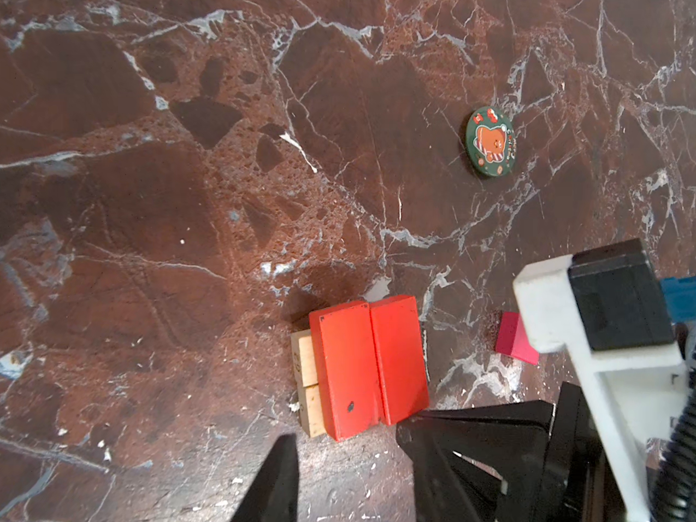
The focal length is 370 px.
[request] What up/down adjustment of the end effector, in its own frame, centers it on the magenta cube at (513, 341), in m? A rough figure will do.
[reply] 0.09 metres down
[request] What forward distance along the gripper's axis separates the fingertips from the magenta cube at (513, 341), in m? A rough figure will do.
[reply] 0.15 metres
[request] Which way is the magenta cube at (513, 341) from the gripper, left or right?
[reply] Right
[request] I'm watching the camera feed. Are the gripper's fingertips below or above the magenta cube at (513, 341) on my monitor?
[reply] Below
